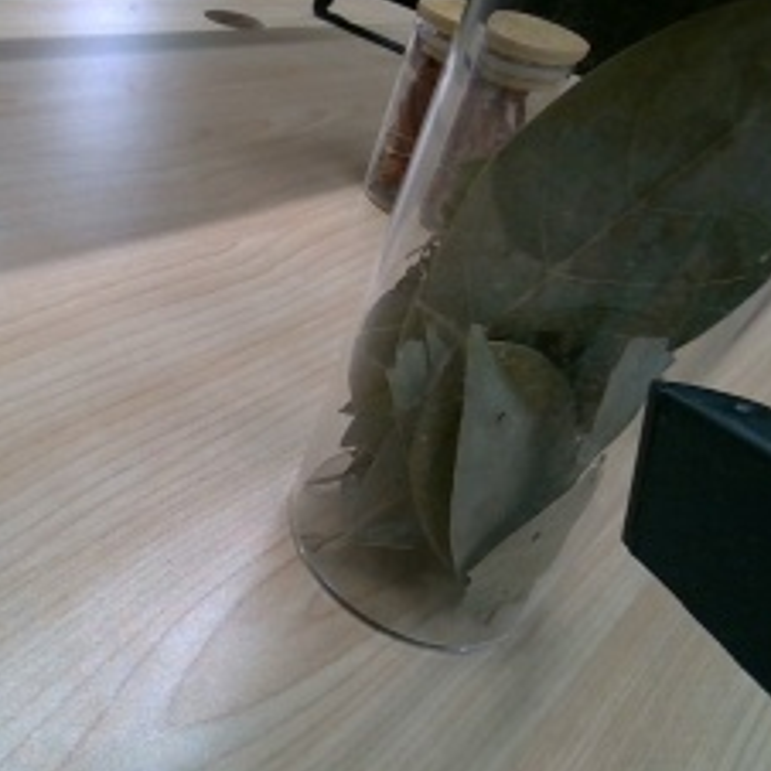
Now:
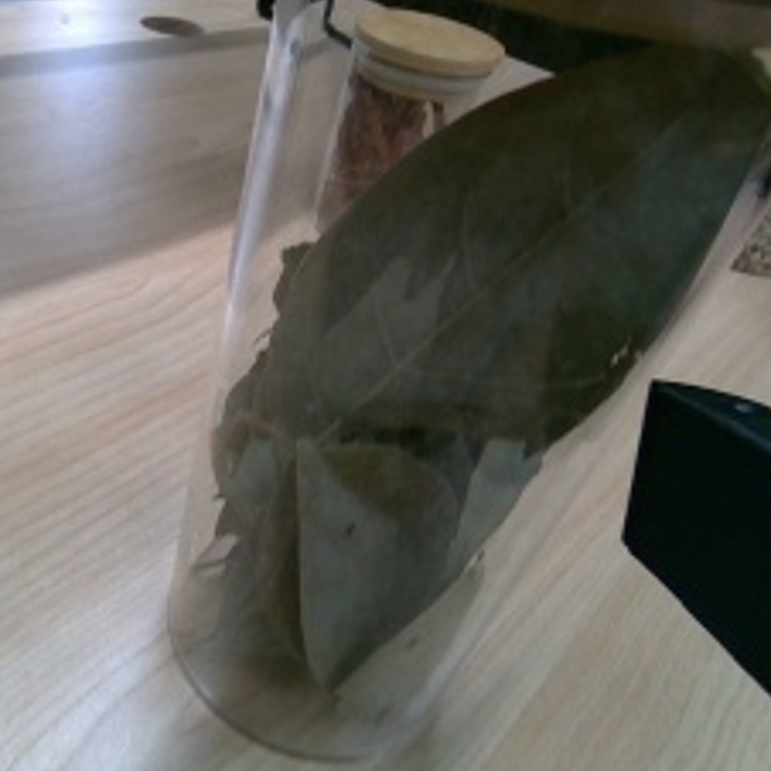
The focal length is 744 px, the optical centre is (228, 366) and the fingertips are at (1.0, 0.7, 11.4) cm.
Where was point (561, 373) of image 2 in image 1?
[708, 274]
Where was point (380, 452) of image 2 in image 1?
[525, 352]
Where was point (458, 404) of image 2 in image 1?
[604, 306]
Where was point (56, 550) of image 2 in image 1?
[182, 462]
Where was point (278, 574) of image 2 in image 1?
[433, 456]
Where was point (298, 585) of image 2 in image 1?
[454, 463]
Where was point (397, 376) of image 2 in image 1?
[549, 281]
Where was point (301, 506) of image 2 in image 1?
[467, 386]
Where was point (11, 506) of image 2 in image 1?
[138, 422]
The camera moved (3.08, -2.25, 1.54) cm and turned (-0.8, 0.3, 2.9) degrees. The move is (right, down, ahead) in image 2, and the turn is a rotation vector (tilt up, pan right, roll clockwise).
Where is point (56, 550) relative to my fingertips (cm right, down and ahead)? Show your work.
Same point in image 1: (182, 462)
Lens distortion: small
With the camera's turn undone = (182, 462) rotated by (0.8, -0.3, -2.9) degrees = (183, 454)
Shift in x = 183 - 56 = 127 px
Pixels from centre = 183 - 228 = -45 px
Depth = (focal length * move right - pixels from centre * move ahead) / shift = (744 * 3.08 - (-45) * 1.54) / 127 = (2291.52 - (-69.3)) / 127 = 2360.82 / 127 = 18.6 cm
Right of the camera = (x - centre x) * depth / focal length = (56 - 228) * 18.6 / 744 = -4.3 cm
Down from the camera = (y - centre y) * depth / focal length = (550 - 366) * 18.6 / 744 = 4.6 cm
From the fingertips = (right, down, depth) - fingertips = (-4.3, 4.6, 18.6) - (1.0, 0.7, 11.4) = (-5.3, 3.9, 7.2) cm
Would closing now pinch that exact spot? no
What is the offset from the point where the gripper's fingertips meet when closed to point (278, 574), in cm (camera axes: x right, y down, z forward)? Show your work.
Same point in image 1: (433, 456)
Lens distortion: small
With the camera's turn undone = (433, 456) rotated by (0.8, -0.3, -2.9) degrees = (433, 435)
Shift in x = 433 - 278 = 155 px
Pixels from centre = 433 - 228 = 205 px
Depth = (focal length * move right - pixels from centre * move ahead) / shift = (744 * 3.08 - 205 * 1.54) / 155 = (2291.52 - 315.7) / 155 = 1975.82 / 155 = 12.7 cm
Right of the camera = (x - centre x) * depth / focal length = (278 - 228) * 12.7 / 744 = 0.9 cm
Down from the camera = (y - centre y) * depth / focal length = (574 - 366) * 12.7 / 744 = 3.6 cm
From the fingertips = (right, down, depth) - fingertips = (0.9, 3.6, 12.7) - (1.0, 0.7, 11.4) = (-0.1, 2.9, 1.3) cm
Would closing now pinch that exact spot? no
